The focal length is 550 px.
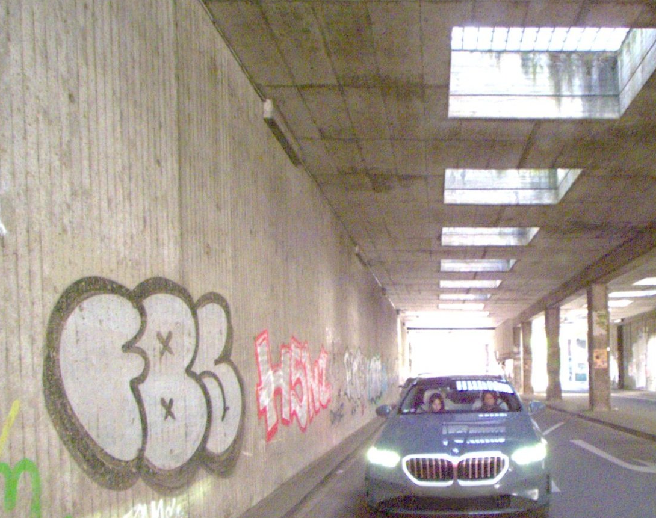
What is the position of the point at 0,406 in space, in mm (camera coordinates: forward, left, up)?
(2990, 1564, -750)

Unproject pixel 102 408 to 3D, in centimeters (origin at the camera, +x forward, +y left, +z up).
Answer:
(374, 139, -97)

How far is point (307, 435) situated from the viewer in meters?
8.82

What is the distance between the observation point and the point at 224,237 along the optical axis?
6.03 meters

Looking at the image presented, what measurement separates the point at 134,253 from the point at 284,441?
4.13 metres

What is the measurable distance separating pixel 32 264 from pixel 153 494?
1.86 meters

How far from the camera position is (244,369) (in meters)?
6.28

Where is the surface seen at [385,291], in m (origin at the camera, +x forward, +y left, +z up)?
(22.74, -2.46, -1.32)

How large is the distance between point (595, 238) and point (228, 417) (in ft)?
35.0

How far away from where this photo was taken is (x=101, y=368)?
12.5 feet

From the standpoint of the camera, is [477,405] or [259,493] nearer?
[259,493]

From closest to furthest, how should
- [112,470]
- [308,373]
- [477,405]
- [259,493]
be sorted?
[112,470] → [259,493] → [477,405] → [308,373]

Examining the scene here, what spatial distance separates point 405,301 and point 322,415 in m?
16.9

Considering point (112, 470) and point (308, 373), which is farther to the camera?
point (308, 373)

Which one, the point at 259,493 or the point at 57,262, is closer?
the point at 57,262

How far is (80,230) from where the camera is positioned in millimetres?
3762

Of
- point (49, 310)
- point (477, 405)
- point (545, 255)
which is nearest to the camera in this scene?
point (49, 310)

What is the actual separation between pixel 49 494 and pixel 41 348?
0.80 meters

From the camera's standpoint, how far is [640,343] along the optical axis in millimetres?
32427

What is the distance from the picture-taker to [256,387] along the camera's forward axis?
659 centimetres

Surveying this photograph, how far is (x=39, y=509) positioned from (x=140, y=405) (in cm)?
114

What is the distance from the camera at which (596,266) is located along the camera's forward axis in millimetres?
15991

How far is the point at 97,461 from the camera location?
11.8 feet
